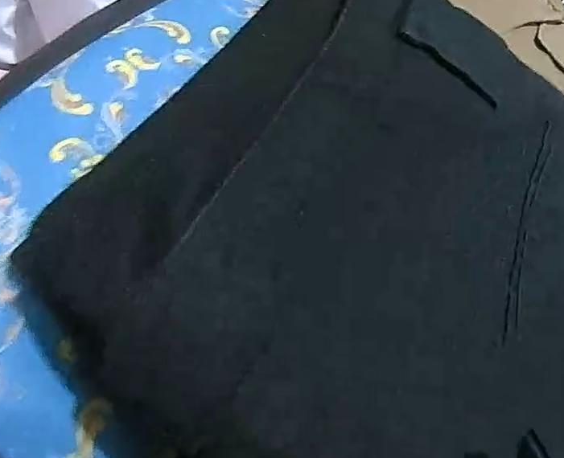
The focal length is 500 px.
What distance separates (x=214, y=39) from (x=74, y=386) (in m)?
0.114

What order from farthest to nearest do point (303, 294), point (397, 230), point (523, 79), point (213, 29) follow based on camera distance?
point (523, 79) > point (213, 29) > point (397, 230) > point (303, 294)

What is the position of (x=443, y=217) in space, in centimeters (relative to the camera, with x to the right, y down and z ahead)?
(4.7, -0.4, 14.0)

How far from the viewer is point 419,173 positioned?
143 mm

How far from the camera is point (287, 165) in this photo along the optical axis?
12.4 centimetres

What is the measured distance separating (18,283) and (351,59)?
0.366ft

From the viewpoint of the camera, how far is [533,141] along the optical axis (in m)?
0.171

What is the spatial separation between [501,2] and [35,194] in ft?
1.218

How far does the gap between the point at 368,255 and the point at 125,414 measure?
0.070 meters

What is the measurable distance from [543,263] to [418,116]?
0.065m

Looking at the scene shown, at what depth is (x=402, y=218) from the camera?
0.134 metres

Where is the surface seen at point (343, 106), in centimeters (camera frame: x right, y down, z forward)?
(1.7, -3.6, 14.0)

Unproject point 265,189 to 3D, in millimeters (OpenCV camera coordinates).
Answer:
(-4, -10, 119)

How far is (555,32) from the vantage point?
14.51 inches

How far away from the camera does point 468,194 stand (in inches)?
5.82

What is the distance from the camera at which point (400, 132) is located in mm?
145

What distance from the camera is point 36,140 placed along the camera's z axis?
11.7cm

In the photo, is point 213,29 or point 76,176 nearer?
point 76,176

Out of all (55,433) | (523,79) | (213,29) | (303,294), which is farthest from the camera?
(523,79)

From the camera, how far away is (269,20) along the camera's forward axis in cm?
15.2

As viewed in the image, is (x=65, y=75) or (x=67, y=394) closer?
(x=67, y=394)

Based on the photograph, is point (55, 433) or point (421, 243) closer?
point (55, 433)
